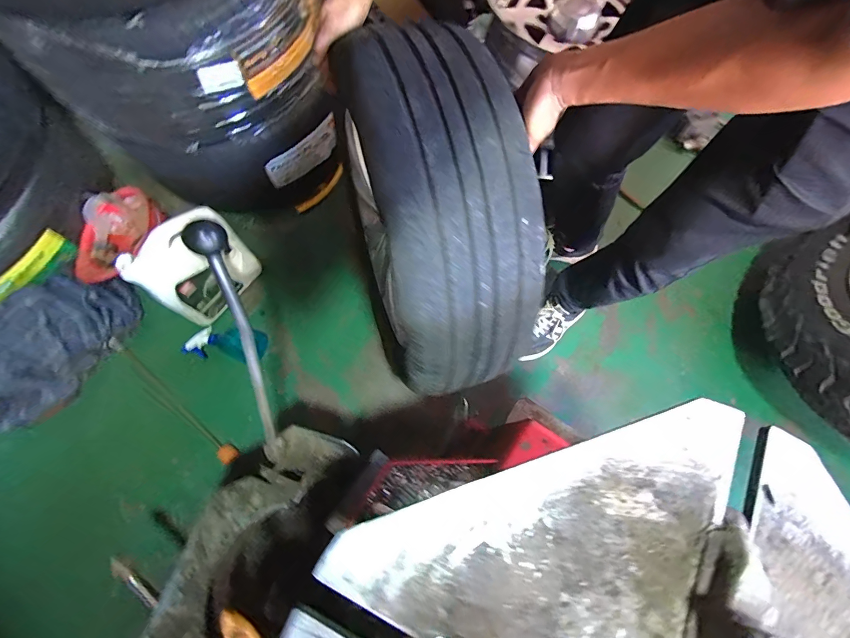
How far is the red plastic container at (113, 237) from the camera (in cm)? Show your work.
Endpoints: (142, 191), (74, 273)
True size ~ 28.0 cm
Apparent size = sqrt((142 - 74)**2 + (273 - 191)**2) = 107 px
Focal length ~ 380 px
Distance from the camera = focal length * true size / apparent size = 380 * 28.0 / 107 = 99.4 cm
